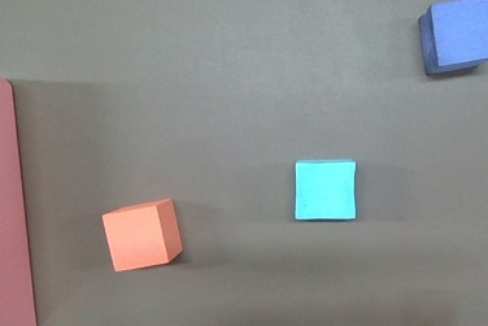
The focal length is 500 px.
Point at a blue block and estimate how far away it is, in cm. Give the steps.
Pixel: (457, 29)
Opposite edges: (452, 1), (464, 68)
Span in pixels = sqrt((464 - 452)**2 + (68 - 1)**2) = 68 px
Actual span ~ 6.3 cm
Distance = focal length * actual span / span in pixels = 500 * 6.3 / 68 = 46.3 cm
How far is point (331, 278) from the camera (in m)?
0.59
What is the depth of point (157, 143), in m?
0.57
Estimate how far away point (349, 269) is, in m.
0.59
